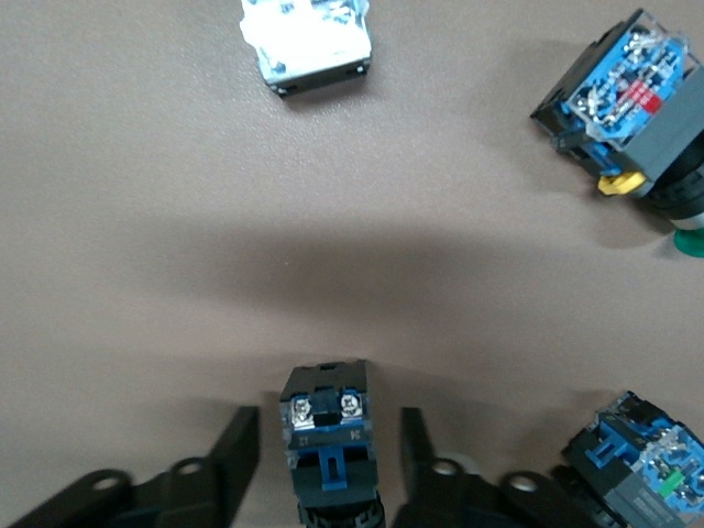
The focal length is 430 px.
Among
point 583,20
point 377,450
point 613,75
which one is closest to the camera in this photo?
point 613,75

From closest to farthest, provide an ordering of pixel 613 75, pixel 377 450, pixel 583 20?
pixel 613 75, pixel 583 20, pixel 377 450

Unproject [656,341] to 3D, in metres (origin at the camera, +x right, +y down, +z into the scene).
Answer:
(0.122, 0.029, 0.171)

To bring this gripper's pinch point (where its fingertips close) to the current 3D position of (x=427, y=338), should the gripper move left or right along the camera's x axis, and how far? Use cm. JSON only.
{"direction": "right", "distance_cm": 3.9}

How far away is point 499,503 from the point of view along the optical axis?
10.7 cm

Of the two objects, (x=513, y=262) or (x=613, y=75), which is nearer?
(x=613, y=75)

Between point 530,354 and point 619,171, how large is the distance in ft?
0.249

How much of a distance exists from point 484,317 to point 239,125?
11.7 cm

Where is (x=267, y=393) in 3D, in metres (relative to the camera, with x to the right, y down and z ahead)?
(-0.035, 0.050, 0.171)

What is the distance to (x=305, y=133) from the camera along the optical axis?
15.3 centimetres

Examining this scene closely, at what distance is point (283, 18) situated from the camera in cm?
12.3

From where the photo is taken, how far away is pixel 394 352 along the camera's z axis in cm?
16.9

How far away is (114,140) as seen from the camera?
0.151m

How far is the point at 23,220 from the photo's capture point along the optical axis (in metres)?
0.156

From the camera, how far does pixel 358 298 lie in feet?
0.541

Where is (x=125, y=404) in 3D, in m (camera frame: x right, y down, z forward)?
(-0.092, 0.055, 0.170)

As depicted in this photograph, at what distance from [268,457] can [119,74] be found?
0.156m

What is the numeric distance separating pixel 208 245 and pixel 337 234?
4.8cm

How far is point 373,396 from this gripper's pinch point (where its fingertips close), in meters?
0.022

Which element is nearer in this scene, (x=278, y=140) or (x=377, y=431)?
(x=278, y=140)

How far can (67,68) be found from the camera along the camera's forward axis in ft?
0.480

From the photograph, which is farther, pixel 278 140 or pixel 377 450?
pixel 377 450

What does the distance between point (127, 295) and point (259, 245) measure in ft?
0.179

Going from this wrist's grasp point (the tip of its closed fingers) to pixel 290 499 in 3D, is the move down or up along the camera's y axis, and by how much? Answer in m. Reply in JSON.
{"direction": "down", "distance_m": 0.037}

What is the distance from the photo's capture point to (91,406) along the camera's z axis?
0.558 ft

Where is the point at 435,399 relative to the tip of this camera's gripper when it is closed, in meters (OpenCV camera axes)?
(0.043, -0.009, 0.009)

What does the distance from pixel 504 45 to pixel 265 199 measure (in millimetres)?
101
